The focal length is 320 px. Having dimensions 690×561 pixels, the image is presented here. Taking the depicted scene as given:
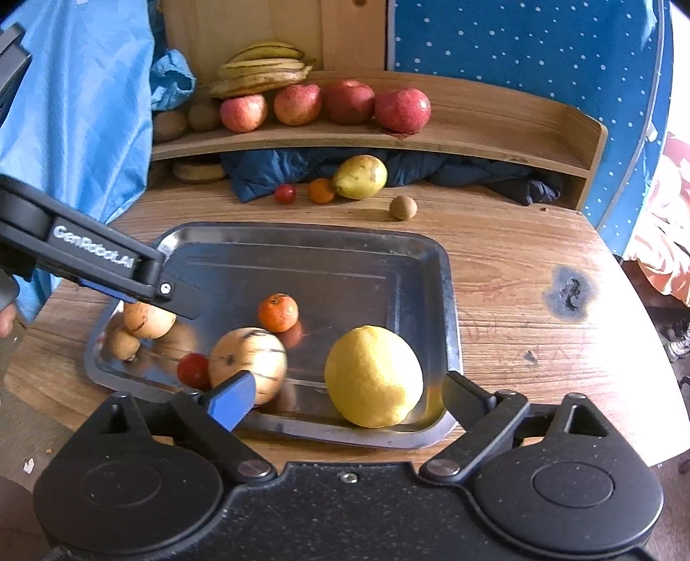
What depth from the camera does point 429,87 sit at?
0.375 metres

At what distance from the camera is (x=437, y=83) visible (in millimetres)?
369

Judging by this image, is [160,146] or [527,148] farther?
[160,146]

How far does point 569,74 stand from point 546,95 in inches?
2.29

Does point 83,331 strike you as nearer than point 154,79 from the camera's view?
Yes

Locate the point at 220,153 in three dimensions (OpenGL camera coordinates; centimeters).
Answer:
(-18.4, 20.2, -40.0)

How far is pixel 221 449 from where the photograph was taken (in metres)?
0.061

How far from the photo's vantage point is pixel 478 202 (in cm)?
37.2

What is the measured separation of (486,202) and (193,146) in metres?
0.395

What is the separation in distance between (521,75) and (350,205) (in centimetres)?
33.6

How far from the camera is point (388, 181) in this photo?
38.8cm

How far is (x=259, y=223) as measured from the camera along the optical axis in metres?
0.315

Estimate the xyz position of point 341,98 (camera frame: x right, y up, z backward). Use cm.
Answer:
(-1.0, 24.7, -34.8)

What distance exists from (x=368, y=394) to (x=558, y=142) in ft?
1.554

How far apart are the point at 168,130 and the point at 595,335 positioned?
23.07 inches

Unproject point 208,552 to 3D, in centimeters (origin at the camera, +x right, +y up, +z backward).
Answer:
(-2.1, -3.8, -3.3)

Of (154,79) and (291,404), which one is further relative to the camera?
(154,79)

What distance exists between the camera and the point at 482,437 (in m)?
0.067

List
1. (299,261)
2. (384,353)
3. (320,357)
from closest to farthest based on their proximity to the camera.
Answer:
1. (384,353)
2. (320,357)
3. (299,261)

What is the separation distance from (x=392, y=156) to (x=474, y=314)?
0.770 feet

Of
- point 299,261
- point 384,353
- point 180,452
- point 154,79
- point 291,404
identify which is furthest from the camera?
point 154,79

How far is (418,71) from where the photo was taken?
0.367 meters

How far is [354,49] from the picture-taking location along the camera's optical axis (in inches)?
13.97
